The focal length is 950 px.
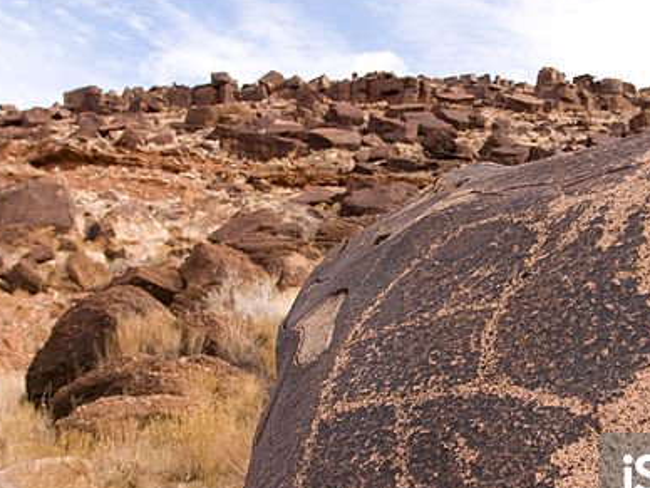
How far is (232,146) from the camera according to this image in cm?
2022

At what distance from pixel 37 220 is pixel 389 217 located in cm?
1303

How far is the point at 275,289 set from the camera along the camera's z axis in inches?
363

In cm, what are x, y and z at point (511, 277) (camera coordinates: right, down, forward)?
(31, 6, 154)

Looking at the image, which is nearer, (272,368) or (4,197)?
(272,368)

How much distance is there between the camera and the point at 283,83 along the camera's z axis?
28.6m

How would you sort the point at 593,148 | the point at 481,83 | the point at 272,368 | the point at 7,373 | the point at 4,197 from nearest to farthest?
the point at 593,148
the point at 272,368
the point at 7,373
the point at 4,197
the point at 481,83

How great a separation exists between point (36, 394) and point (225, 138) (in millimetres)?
13570

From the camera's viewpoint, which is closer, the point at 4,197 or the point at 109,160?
the point at 4,197

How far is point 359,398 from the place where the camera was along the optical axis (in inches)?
61.4

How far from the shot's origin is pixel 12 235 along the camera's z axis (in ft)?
46.2

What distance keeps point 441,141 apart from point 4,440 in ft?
49.2

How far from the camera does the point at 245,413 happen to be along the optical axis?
5.66 meters

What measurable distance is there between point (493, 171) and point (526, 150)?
1570 cm

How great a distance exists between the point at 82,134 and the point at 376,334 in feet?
68.3

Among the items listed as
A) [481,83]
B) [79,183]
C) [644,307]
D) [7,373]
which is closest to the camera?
[644,307]

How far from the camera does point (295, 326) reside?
7.45 ft

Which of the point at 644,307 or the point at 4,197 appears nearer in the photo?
the point at 644,307

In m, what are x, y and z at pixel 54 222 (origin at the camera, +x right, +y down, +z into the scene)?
(-3.98, -0.30, 14.70)

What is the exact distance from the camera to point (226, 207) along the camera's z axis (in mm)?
16699

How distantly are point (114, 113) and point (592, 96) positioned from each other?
13322mm

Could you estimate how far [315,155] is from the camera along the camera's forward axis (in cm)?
1940

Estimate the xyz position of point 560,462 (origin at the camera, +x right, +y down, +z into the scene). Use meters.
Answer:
(0.31, 0.29, 1.21)
